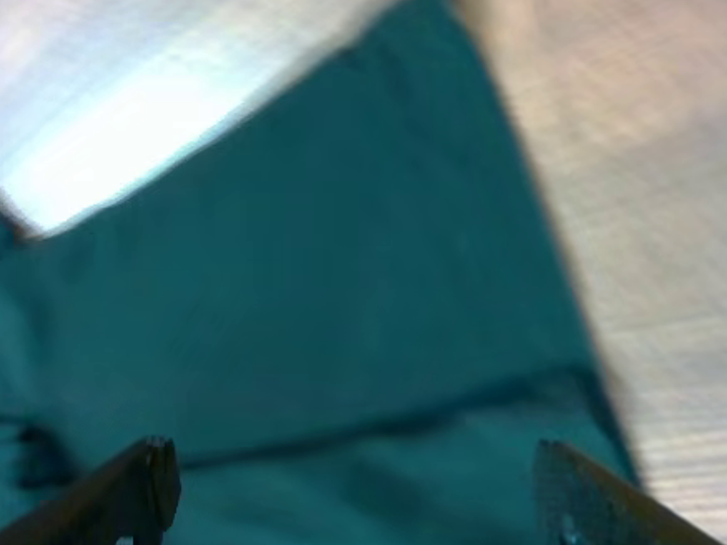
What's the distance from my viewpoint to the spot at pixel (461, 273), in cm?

I'd estimate 24.3 cm.

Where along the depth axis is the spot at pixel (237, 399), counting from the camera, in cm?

About 31.7 cm from the camera.

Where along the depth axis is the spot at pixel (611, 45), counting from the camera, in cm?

About 20.3 cm from the camera.

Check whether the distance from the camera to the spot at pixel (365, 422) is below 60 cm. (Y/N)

Y.

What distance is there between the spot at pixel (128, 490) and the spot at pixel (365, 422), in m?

~0.210 m

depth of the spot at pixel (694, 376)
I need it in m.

The spot at pixel (694, 376) sits about 0.207 m away.

